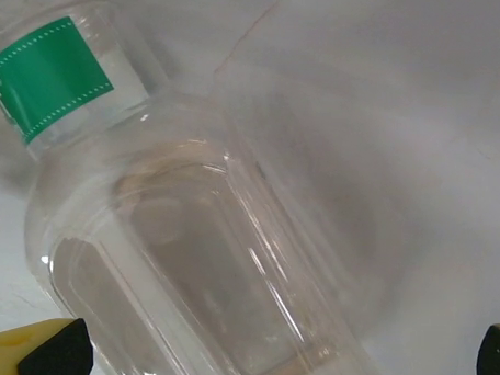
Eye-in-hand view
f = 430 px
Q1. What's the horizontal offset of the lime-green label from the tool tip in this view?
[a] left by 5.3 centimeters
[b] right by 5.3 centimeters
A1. [a]

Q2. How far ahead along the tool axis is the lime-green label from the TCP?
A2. 2.6 centimeters

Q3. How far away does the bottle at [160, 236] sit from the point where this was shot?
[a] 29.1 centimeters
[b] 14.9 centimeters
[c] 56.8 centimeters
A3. [b]

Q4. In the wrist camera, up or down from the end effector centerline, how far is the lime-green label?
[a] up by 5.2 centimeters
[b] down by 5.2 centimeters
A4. [a]

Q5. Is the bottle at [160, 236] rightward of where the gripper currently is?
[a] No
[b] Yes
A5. [a]

